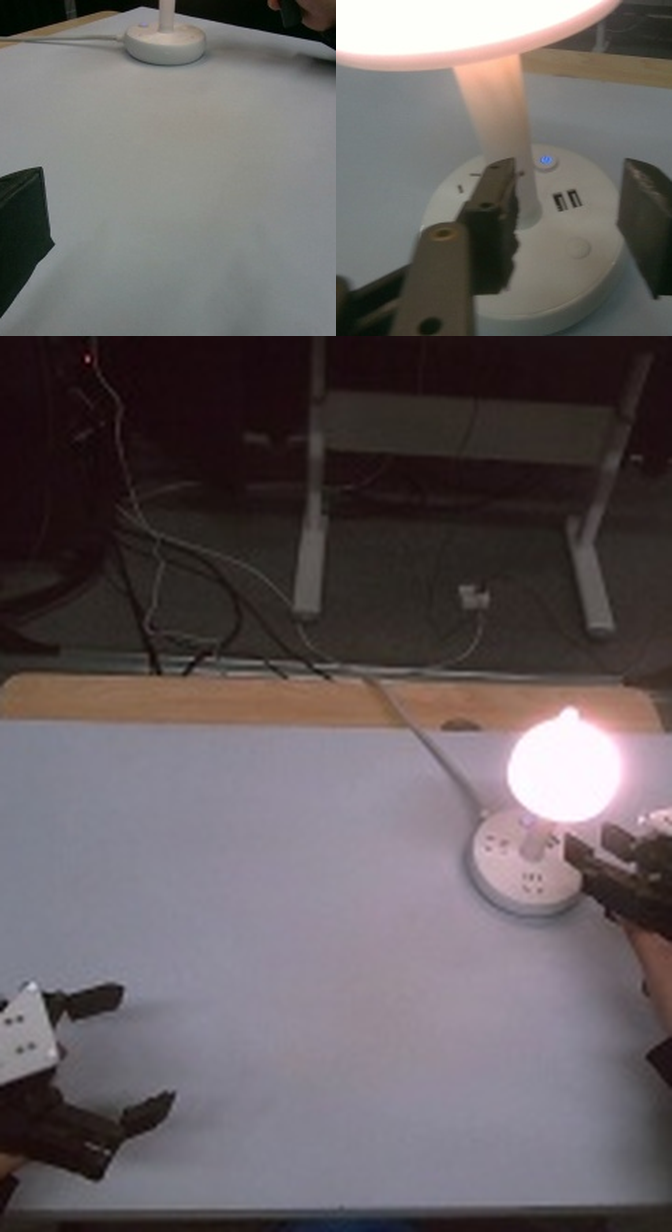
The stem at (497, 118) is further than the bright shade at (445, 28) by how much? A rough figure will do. 4 centimetres.
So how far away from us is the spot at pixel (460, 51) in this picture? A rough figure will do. 7 centimetres.
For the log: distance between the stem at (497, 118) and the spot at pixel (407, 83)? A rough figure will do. 27 centimetres.
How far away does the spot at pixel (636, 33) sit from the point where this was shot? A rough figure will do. 163 centimetres.
